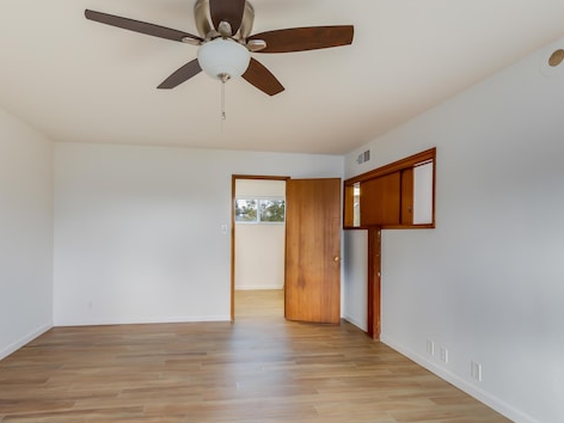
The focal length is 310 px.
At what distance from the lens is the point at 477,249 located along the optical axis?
98.5 inches

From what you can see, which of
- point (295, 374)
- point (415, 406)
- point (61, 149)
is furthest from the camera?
point (61, 149)

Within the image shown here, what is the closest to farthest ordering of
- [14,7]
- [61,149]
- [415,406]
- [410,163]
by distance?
[14,7]
[415,406]
[410,163]
[61,149]

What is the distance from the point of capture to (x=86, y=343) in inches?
127

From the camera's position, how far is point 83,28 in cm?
171

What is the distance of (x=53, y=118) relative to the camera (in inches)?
121

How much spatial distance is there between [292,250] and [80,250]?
2.85 meters

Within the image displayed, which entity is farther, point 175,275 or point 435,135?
point 175,275

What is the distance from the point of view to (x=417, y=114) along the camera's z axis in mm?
3187

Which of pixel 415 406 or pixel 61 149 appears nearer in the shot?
pixel 415 406

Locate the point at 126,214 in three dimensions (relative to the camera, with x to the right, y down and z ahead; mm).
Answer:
(-2120, 46, 4041)

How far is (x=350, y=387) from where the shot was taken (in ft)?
8.29

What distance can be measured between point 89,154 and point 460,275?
4.40 m

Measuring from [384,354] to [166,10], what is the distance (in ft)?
11.3

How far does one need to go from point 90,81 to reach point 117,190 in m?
2.01

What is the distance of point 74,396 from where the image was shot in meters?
2.18

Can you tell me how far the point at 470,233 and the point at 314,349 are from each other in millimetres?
1868

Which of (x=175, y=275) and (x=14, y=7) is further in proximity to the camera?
(x=175, y=275)

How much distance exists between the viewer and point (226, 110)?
2.92m

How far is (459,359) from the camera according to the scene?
8.55 feet

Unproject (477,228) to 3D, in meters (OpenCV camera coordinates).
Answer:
(1.46, 0.14, 2.52)

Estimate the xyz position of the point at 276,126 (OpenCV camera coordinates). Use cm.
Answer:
(-8, -91, 340)

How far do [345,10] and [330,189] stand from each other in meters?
2.91
